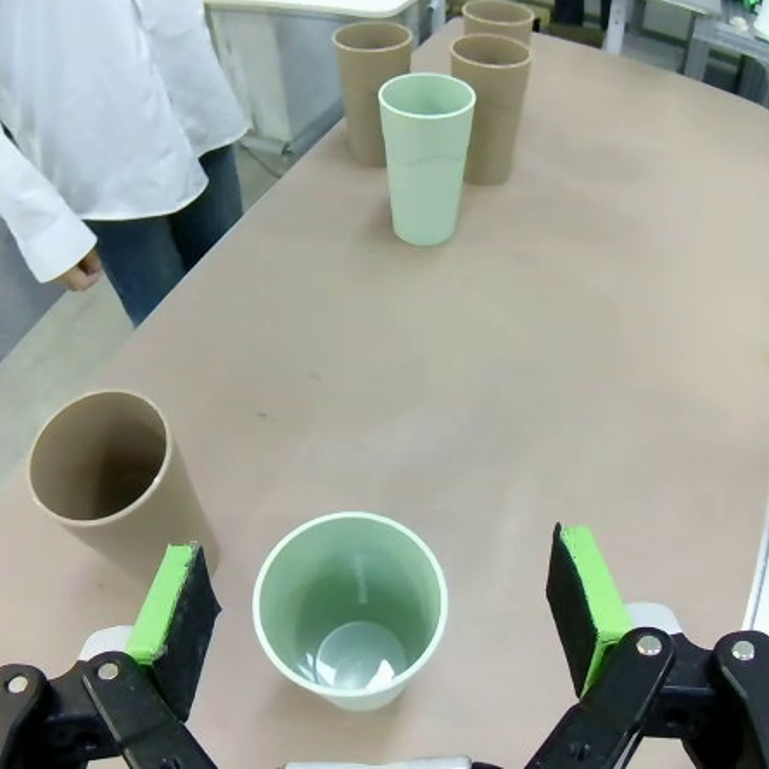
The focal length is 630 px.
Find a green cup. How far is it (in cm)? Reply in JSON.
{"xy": [427, 128], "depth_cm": 51.1}
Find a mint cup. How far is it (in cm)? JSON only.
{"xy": [351, 595], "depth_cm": 36.7}
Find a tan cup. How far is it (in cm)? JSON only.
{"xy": [374, 50], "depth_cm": 59.8}
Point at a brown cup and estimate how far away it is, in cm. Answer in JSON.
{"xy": [109, 474], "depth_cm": 39.6}
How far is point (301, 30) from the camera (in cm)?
194.8
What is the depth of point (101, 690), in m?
0.086
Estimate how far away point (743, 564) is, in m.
0.393
